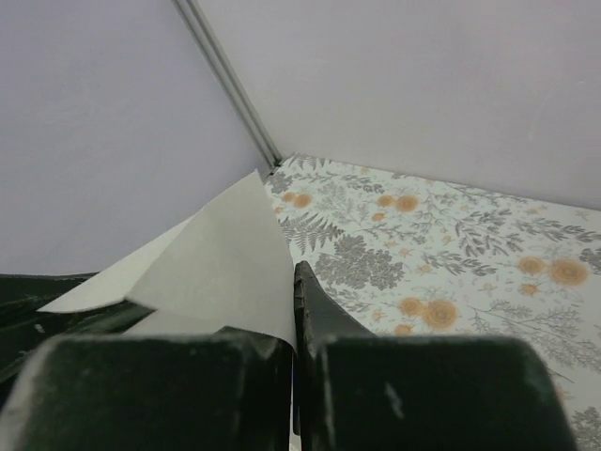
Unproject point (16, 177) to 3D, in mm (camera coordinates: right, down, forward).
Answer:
(-431, -76, 555)

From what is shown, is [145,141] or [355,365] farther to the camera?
[145,141]

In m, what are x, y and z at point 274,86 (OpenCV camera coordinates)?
(-0.049, -0.280, 0.734)

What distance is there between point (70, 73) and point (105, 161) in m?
0.146

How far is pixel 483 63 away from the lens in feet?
1.520

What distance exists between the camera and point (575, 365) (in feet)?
1.353

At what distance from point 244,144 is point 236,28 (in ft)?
0.866

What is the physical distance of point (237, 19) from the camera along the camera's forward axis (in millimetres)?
646

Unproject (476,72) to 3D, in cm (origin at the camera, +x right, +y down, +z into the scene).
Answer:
(23.3, -20.1, 47.7)

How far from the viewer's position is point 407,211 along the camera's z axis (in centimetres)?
64.5

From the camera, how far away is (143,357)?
0.033m

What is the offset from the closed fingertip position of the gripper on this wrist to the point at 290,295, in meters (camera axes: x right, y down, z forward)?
(0.000, 0.002, -0.043)

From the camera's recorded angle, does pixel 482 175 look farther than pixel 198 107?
No

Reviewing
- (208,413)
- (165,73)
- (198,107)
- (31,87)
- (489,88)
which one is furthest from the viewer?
(198,107)

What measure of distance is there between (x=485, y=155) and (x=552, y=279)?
206 millimetres

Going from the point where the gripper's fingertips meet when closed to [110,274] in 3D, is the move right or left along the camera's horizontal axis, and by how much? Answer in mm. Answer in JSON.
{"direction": "left", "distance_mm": 62}

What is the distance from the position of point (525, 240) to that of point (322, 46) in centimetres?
42.8

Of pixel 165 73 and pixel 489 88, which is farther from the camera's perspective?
pixel 165 73

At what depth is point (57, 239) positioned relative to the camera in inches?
24.38

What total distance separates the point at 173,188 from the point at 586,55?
0.686 metres

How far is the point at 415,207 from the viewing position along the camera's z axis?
64.5cm

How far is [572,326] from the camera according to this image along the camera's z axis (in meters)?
0.438

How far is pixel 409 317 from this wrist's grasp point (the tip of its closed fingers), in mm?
421

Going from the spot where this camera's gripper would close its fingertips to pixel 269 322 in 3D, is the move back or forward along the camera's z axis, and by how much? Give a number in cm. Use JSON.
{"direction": "back", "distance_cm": 6.3}

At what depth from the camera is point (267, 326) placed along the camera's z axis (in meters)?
0.084

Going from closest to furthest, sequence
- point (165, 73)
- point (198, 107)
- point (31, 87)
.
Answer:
point (31, 87)
point (165, 73)
point (198, 107)

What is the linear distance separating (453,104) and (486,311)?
0.296 meters
